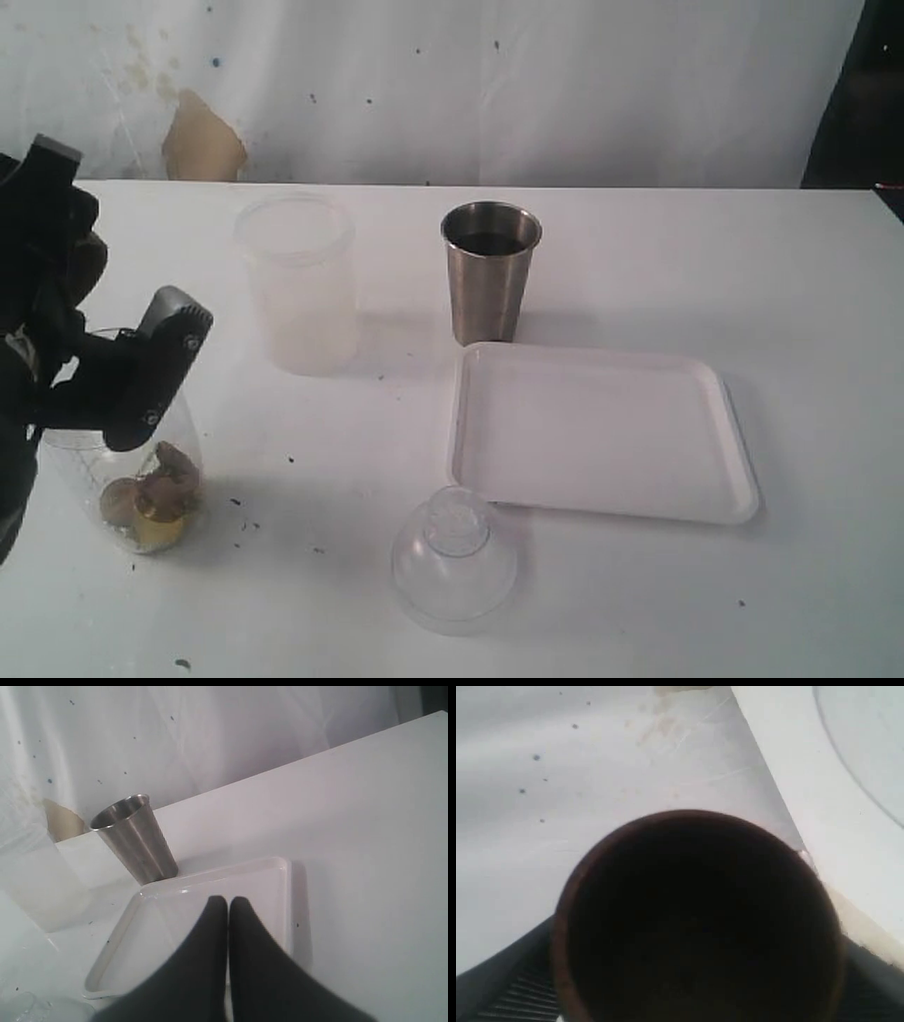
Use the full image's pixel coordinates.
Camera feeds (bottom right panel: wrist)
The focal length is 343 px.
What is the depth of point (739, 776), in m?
0.662
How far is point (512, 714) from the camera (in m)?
0.544
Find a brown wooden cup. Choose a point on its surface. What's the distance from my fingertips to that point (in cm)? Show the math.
Where the fingertips would meet: pixel (683, 930), depth ≈ 12.0 cm
Brown wooden cup: pixel (697, 924), depth ≈ 13.2 cm
Forward = object depth - fingertip depth = 13.2 - 12.0 = 1.2 cm
Right of the fingertips ≈ 0.6 cm
Down from the fingertips ≈ 0.1 cm
Total distance = sqrt(forward^2 + right^2 + down^2) = sqrt(1.2^2 + 0.6^2 + 0.1^2) = 1.3 cm
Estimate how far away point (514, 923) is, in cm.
57.7
